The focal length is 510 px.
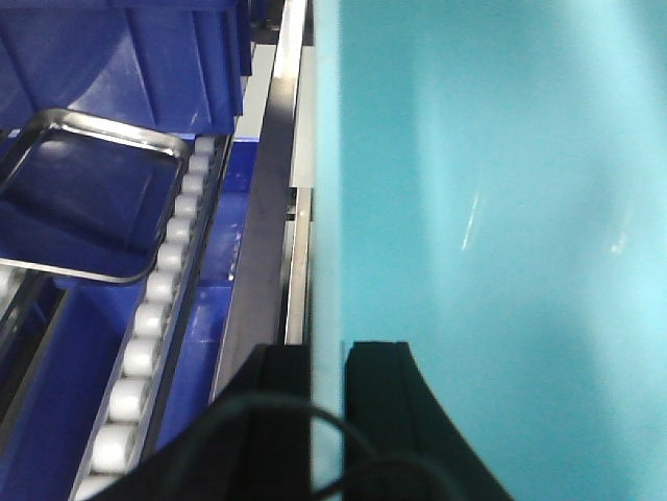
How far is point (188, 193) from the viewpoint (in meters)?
0.590

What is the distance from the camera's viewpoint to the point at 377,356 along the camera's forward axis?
10.7cm

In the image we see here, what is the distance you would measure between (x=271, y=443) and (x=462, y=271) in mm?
132

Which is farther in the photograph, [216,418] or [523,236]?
[523,236]

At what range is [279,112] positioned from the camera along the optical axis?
0.548 meters

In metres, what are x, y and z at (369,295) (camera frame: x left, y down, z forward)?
(-0.020, 0.028, 0.215)

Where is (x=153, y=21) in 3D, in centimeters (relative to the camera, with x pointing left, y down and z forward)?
(16.4, -20.2, 50.9)

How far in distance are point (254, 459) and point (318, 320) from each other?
1.46 inches

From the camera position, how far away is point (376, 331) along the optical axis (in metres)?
0.209

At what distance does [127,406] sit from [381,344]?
35.1cm

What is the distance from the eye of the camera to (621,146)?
19.6cm

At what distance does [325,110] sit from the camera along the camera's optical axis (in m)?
0.142

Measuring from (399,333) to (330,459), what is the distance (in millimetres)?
127

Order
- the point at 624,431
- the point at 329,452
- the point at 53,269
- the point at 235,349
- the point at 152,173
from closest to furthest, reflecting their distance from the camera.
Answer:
the point at 329,452
the point at 624,431
the point at 235,349
the point at 53,269
the point at 152,173

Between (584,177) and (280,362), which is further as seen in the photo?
(584,177)

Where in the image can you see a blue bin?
(489,208)

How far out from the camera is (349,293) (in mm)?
219

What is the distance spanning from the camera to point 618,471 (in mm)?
186
